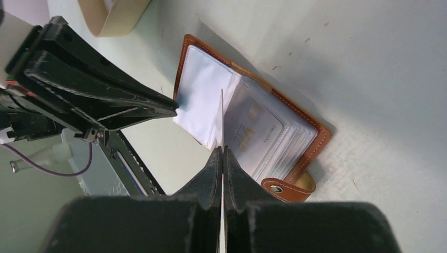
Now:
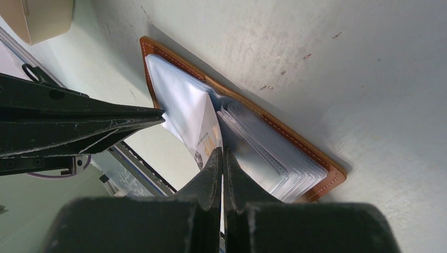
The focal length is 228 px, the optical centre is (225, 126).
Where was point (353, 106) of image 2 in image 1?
[336, 73]
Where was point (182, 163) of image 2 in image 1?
[186, 159]
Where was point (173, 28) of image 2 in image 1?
[217, 28]
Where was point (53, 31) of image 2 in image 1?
[118, 31]
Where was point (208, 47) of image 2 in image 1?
[240, 40]
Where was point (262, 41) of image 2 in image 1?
[279, 32]
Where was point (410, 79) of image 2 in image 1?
[369, 48]
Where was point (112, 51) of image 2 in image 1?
[158, 51]
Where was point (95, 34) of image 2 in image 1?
[148, 38]
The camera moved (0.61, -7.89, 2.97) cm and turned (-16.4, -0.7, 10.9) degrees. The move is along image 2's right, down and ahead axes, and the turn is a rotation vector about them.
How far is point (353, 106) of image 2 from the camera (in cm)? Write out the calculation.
In image 1: (336, 73)
Lens distortion: small
Without the rotation = (336, 73) rotated by (16.4, 0.7, -10.9) degrees = (334, -28)
Parallax in y = -28 − 106 = -134 px
Pixels from centre = -28 − 126 = -154 px
Depth = (focal length × move down − pixels from centre × move ahead) / parallax = (228 × (-7.89) − (-154) × 2.97) / (-134) = (-1798.92 − (-457.38)) / (-134) = -1341.54 / (-134) = 10.0 cm
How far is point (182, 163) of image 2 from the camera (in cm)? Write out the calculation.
In image 1: (186, 159)
Lens distortion: small
Without the rotation = (186, 159) rotated by (16.4, 0.7, -10.9) degrees = (190, 100)
Parallax in y = 100 − 163 = -63 px
Pixels from centre = 100 − 126 = -26 px
Depth = (focal length × move down − pixels from centre × move ahead) / parallax = (228 × (-7.89) − (-26) × 2.97) / (-63) = (-1798.92 − (-77.22)) / (-63) = -1721.7 / (-63) = 27.3 cm
